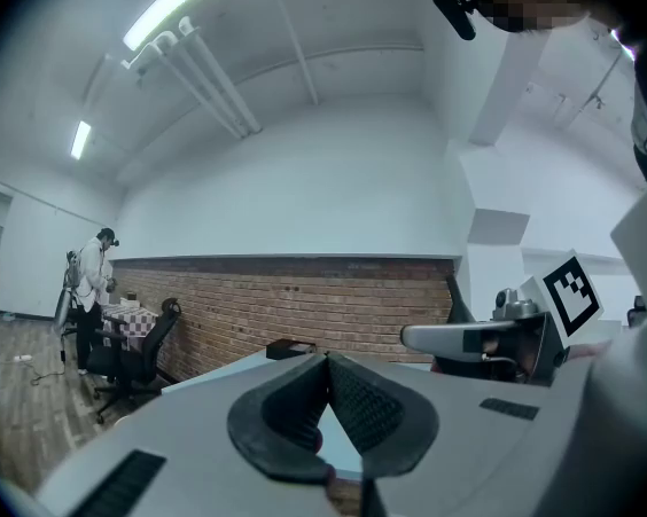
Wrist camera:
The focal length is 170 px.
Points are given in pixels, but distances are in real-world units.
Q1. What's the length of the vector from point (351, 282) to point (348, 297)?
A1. Approx. 10 centimetres.

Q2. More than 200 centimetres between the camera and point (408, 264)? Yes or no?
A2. No.

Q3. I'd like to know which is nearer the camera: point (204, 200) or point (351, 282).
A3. Point (351, 282).

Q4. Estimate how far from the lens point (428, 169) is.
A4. Approx. 104 centimetres.

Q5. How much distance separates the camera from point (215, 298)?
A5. Approx. 137 centimetres.

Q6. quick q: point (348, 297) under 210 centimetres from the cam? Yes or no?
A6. Yes.

